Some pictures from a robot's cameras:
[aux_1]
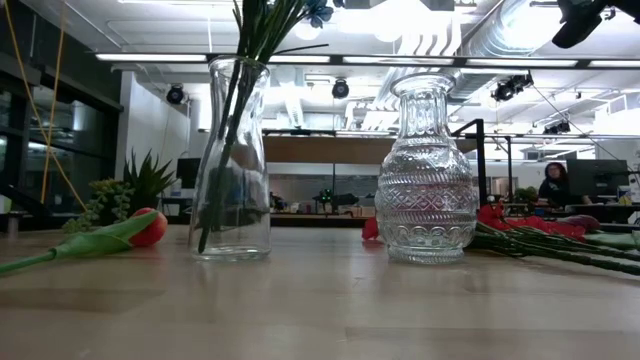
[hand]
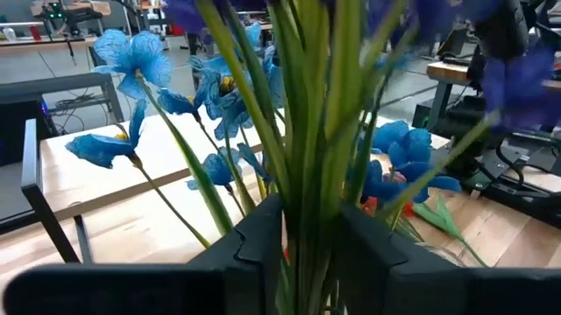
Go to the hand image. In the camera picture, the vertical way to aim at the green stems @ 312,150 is up.
